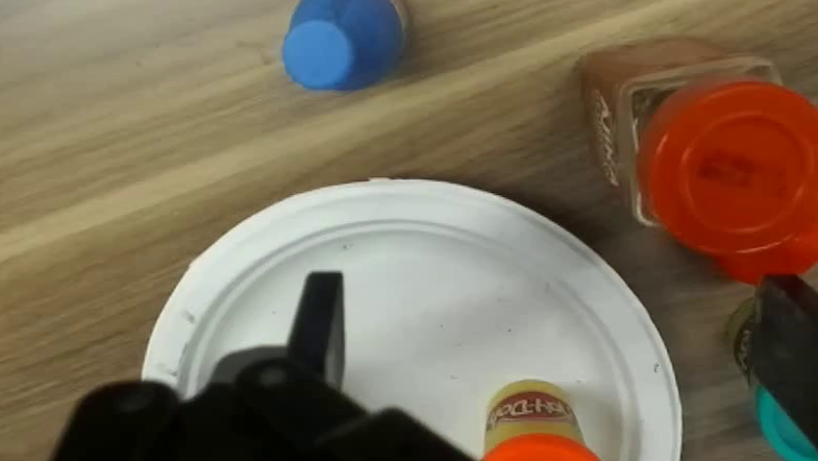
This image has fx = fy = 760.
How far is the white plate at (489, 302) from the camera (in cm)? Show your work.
True size ≈ 18.5 cm
Edge pixels: (193, 263), (669, 363)
Apparent size = √((669 - 193)² + (363 - 263)²) = 486 px
Distance = focal length · true size / apparent size = 760 · 18.5 / 486 = 28.9 cm
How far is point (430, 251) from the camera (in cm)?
30.4
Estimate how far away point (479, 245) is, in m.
0.290
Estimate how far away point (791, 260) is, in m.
0.253
